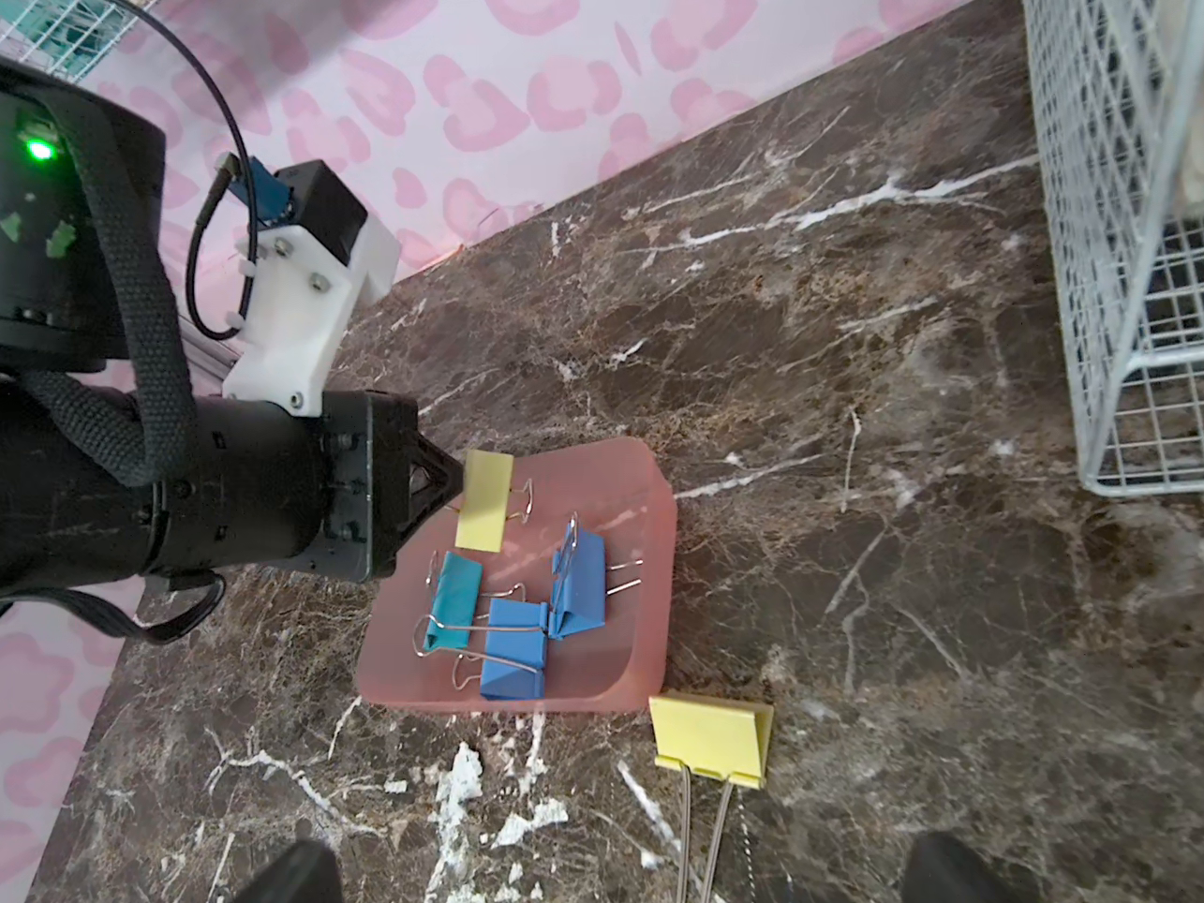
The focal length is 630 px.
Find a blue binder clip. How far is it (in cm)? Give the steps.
Pixel: (579, 561)
Edges: (548, 628), (605, 549)
Apparent size = sqrt((605 - 548)^2 + (628 - 549)^2) = 97 px
Actual size: about 5.1 cm
Distance from the camera = focal length * actual size / apparent size = 630 * 5.1 / 97 = 33.1 cm
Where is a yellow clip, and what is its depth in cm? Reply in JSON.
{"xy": [485, 467], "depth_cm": 34.4}
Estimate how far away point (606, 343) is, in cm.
43.3
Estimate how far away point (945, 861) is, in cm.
8.6
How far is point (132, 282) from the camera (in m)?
0.158
